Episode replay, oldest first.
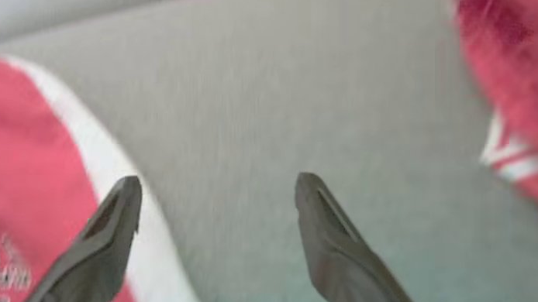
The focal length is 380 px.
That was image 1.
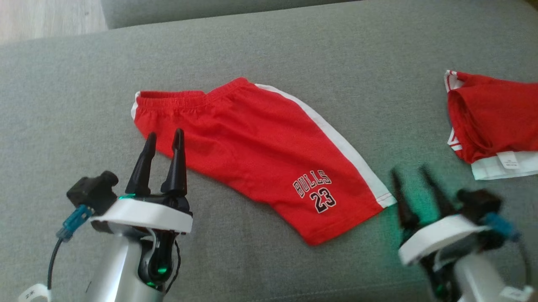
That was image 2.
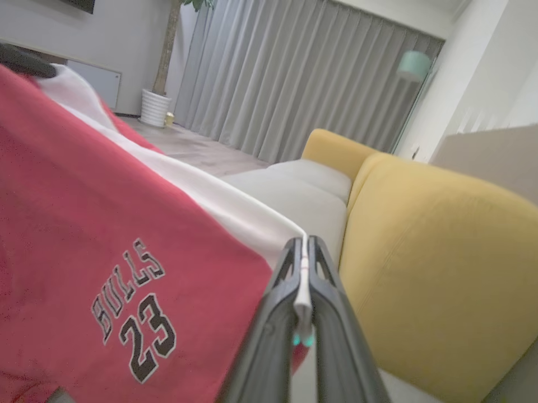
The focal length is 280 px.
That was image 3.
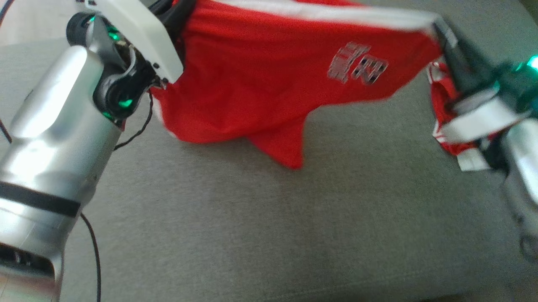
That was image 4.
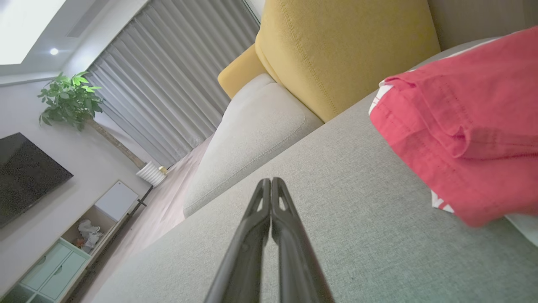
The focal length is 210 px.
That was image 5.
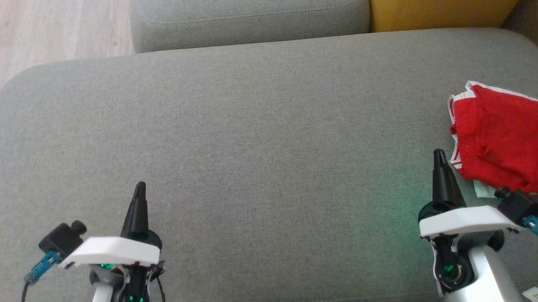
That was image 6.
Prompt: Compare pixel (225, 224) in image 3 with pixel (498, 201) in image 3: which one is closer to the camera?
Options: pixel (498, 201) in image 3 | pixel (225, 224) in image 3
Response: pixel (225, 224) in image 3

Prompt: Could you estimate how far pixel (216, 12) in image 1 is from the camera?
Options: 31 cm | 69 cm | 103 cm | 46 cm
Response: 31 cm

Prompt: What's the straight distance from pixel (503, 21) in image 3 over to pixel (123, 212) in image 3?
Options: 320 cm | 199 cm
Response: 199 cm

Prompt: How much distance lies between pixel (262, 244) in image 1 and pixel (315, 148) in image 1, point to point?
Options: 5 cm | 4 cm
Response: 5 cm

